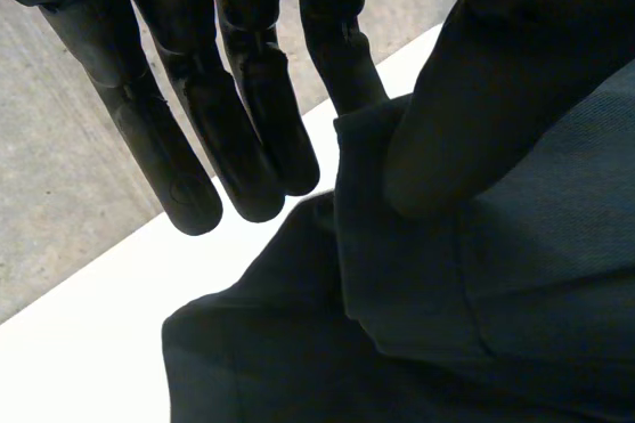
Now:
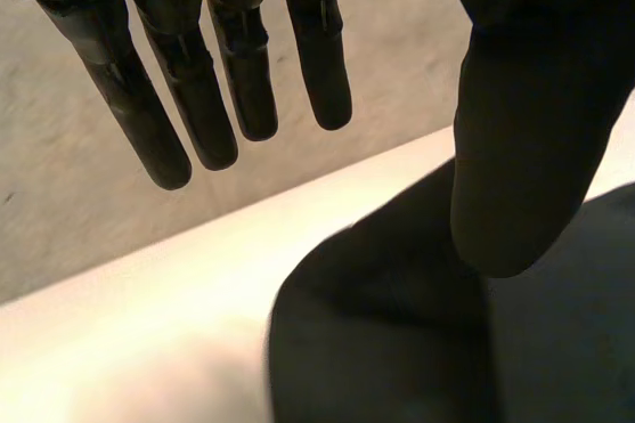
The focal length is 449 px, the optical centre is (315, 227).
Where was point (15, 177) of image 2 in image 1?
[3, 211]
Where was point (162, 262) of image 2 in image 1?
[152, 245]
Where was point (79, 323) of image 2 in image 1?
[97, 316]
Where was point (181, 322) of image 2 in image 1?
[173, 292]
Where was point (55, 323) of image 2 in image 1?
[79, 321]
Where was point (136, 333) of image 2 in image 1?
[140, 311]
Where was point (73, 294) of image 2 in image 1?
[88, 294]
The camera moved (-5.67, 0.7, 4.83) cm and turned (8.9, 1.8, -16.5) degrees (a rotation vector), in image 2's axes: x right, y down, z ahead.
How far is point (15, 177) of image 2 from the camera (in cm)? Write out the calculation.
Same point in image 1: (3, 211)
Lens distortion: small
With the camera's turn undone = (3, 211) rotated by (-8.9, -1.8, 16.5) degrees = (-8, 189)
Parallax in x = -8 - 15 = -23 px
Pixels from centre = -8 - 315 = -323 px
Depth = (focal length * move right - pixels from centre * move ahead) / parallax = (449 * (-5.67) - (-323) * 4.83) / (-23) = (-2545.83 - (-1560.09)) / (-23) = -985.74 / (-23) = 42.9 cm
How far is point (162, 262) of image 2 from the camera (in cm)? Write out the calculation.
Same point in image 1: (152, 245)
Lens distortion: small
With the camera's turn undone = (152, 245) rotated by (-8.9, -1.8, 16.5) degrees = (126, 265)
Parallax in x = 126 - 162 = -36 px
Pixels from centre = 126 - 315 = -189 px
Depth = (focal length * move right - pixels from centre * move ahead) / parallax = (449 * (-5.67) - (-189) * 4.83) / (-36) = (-2545.83 - (-912.87)) / (-36) = -1632.96 / (-36) = 45.4 cm
